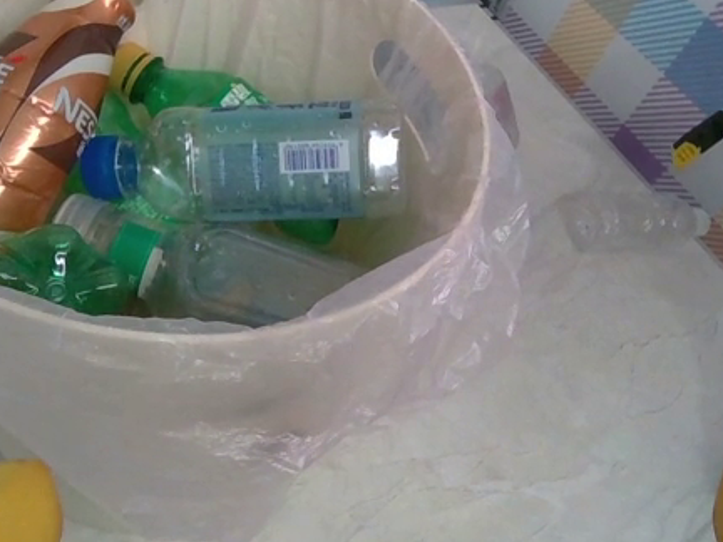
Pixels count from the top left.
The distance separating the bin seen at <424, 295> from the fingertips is one hundred thirty-six millimetres.
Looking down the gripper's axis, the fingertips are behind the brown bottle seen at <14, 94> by two hundred sixteen millimetres.
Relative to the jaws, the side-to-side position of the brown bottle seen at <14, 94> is one hundred fifty-nine millimetres left.
